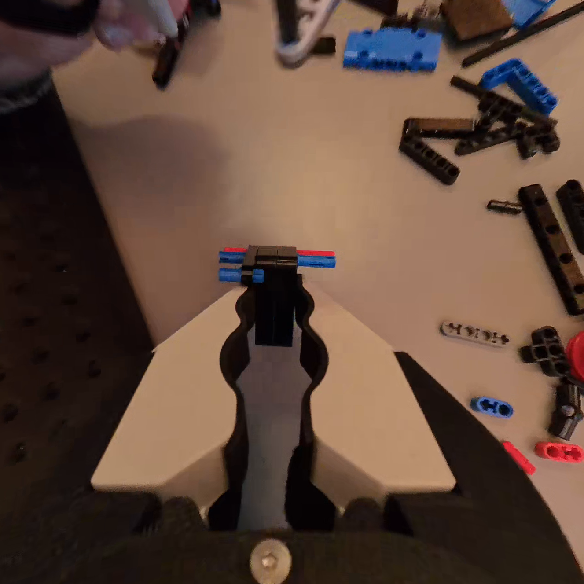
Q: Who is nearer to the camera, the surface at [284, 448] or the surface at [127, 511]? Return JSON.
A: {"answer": "surface at [127, 511]"}
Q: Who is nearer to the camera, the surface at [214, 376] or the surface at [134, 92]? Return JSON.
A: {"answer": "surface at [214, 376]"}
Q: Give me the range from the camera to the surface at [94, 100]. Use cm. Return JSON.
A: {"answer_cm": 25.4}
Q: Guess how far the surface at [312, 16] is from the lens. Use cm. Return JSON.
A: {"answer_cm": 23.4}
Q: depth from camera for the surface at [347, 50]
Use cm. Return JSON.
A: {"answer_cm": 23.6}
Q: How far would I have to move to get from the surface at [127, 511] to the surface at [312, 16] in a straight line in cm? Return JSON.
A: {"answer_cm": 27.5}
